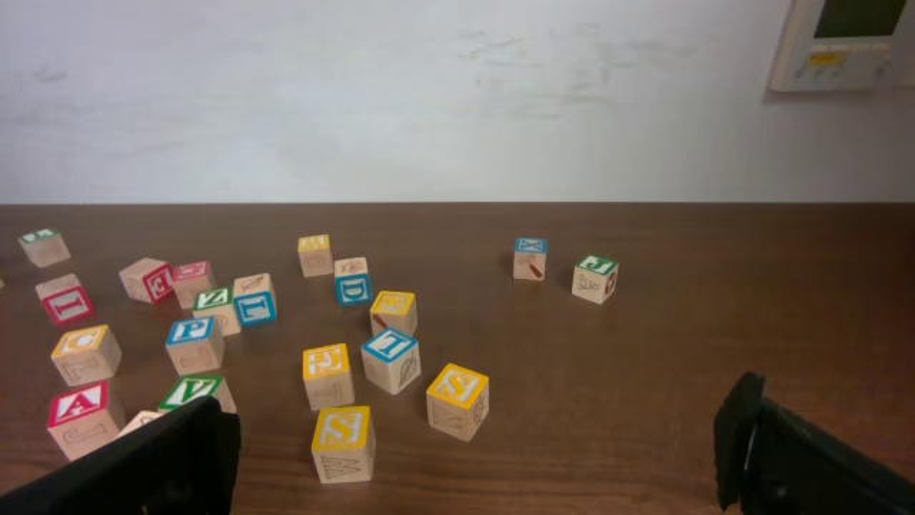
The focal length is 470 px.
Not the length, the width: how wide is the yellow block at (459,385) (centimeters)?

3.0 centimeters.

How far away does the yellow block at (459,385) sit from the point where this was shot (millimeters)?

294 millimeters.

